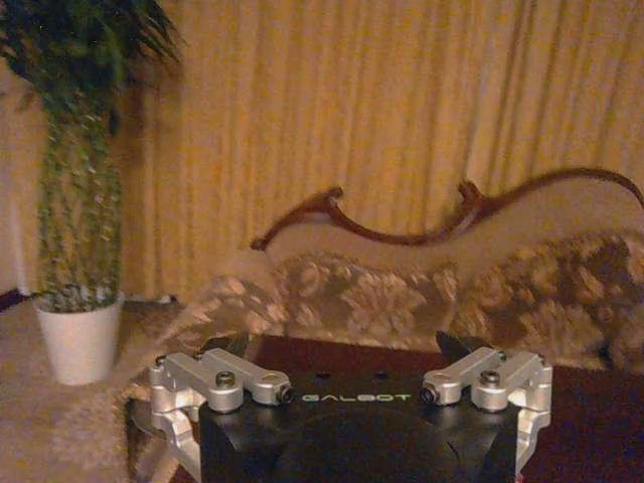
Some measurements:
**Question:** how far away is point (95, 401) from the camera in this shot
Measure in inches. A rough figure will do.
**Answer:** Around 62 in

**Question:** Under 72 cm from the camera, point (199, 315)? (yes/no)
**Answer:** No

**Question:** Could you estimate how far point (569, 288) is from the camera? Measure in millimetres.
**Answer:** Around 1445 mm

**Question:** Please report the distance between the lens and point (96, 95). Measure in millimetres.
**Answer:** Around 1470 mm

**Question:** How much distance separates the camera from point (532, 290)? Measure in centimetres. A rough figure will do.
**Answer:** Around 145 cm

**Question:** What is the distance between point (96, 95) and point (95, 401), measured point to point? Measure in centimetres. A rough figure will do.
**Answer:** Around 120 cm

